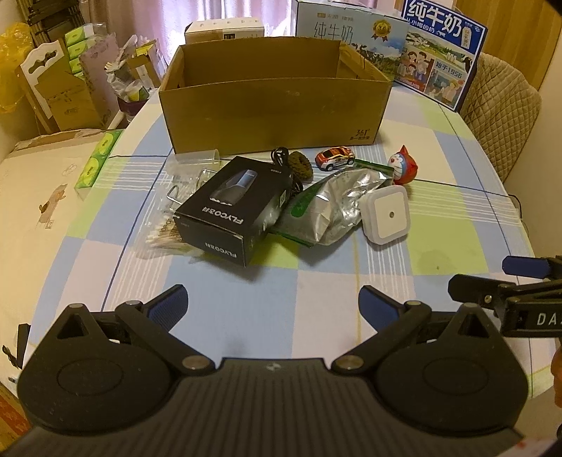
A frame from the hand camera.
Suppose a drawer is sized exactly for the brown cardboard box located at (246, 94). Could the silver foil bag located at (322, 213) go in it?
yes

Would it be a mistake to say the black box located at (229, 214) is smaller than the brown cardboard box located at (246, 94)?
no

